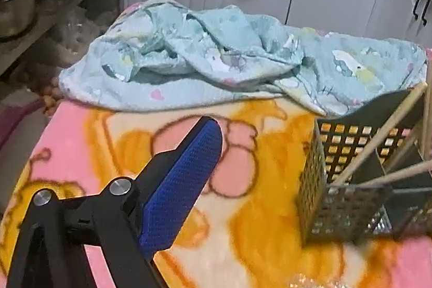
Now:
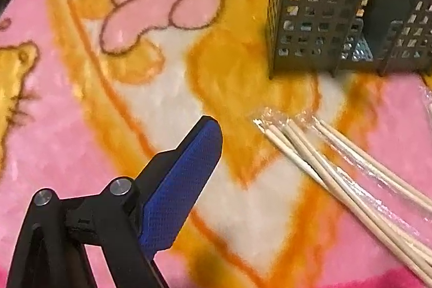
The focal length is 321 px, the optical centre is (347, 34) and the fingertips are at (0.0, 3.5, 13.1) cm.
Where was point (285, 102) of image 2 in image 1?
[316, 269]
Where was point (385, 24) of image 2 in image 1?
[403, 204]
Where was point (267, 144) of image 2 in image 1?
out of view
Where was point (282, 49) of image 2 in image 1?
[315, 228]
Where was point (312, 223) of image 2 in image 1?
out of view
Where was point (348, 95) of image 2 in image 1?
[368, 261]
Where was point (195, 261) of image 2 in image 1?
out of view
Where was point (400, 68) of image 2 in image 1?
[413, 232]
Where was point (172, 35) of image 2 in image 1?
[214, 202]
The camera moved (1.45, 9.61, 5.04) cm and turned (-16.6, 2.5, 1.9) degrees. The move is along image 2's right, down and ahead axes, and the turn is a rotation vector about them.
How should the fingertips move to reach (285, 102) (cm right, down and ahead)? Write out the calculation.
Same point in image 1: (316, 269)
Lens distortion: too large to triangulate
Depth: about 26.0 cm
Right of the camera: about -5.2 cm
Down from the camera: about 5.7 cm
From the fingertips = (right, down, depth) - fingertips = (-5.2, 5.7, 26.0) - (0.0, 3.5, 13.1) = (-5.2, 2.2, 12.9) cm
Between the fingers? no
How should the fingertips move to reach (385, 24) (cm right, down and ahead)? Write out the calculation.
Same point in image 1: (403, 204)
Lens distortion: too large to triangulate
Depth: about 28.5 cm
Right of the camera = (x - centre x) * depth / focal length = (385 - 347) * 28.5 / 321 = 3.4 cm
Down from the camera = (y - centre y) * depth / focal length = (24 - 34) * 28.5 / 321 = -0.9 cm
From the fingertips = (right, down, depth) - fingertips = (3.4, -0.9, 28.5) - (0.0, 3.5, 13.1) = (3.4, -4.4, 15.4) cm
Between the fingers? no
